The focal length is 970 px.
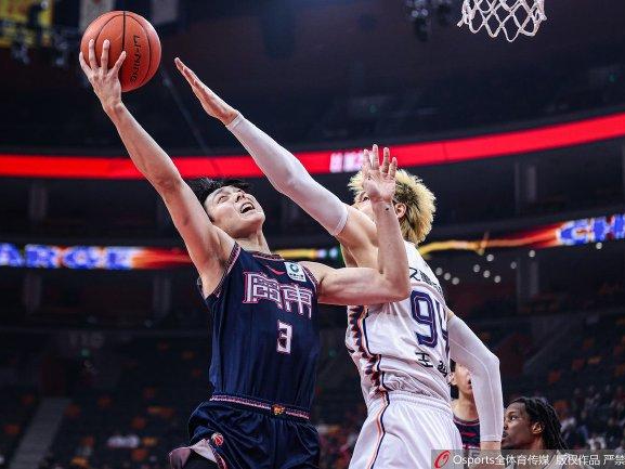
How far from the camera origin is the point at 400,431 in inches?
160

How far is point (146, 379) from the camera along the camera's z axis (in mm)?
27561

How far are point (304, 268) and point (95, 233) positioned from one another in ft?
81.6

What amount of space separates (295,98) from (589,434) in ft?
53.3

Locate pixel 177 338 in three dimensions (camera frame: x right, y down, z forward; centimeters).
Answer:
(-410, 315, 2921)

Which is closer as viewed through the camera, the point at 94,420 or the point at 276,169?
the point at 276,169

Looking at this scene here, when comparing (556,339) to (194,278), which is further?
(194,278)

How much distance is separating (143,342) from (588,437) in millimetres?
15618

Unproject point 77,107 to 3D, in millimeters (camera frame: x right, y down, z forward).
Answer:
(-7613, -4105, 31225)

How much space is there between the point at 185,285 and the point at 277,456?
27.7 meters

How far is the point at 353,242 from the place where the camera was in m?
4.47

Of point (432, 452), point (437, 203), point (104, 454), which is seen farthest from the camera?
point (437, 203)

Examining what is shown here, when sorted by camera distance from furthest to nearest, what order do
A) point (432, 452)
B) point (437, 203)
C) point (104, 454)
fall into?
1. point (437, 203)
2. point (104, 454)
3. point (432, 452)

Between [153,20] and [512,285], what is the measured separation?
495 inches

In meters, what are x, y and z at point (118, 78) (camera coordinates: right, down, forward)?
(-0.82, -0.66, 4.08)

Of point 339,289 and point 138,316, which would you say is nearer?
point 339,289

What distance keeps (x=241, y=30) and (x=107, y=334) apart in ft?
32.7

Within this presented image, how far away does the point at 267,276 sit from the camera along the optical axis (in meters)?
4.07

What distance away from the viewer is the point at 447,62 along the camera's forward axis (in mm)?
28527

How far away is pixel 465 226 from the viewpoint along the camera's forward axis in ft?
84.5

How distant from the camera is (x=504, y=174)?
2789cm

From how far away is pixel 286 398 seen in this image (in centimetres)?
389

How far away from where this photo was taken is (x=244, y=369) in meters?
3.85
